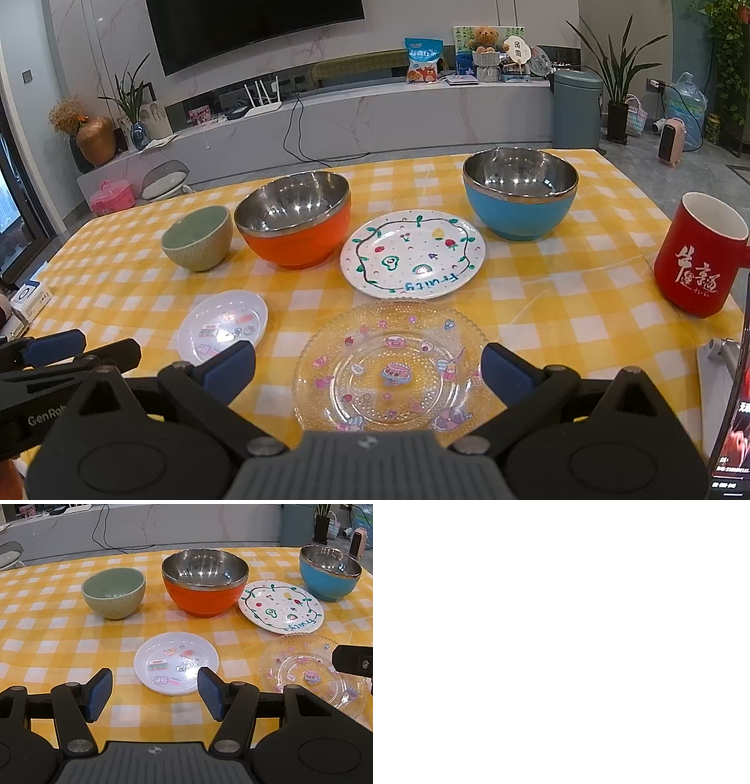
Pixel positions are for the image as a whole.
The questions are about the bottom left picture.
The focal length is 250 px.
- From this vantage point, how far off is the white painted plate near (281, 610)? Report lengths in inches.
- 14.0 in
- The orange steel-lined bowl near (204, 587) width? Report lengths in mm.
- 111 mm
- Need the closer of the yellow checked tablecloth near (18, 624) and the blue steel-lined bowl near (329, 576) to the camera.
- the blue steel-lined bowl
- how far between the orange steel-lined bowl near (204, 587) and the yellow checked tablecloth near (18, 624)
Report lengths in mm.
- 312 mm
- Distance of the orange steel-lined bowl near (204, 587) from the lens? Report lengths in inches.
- 12.1 in
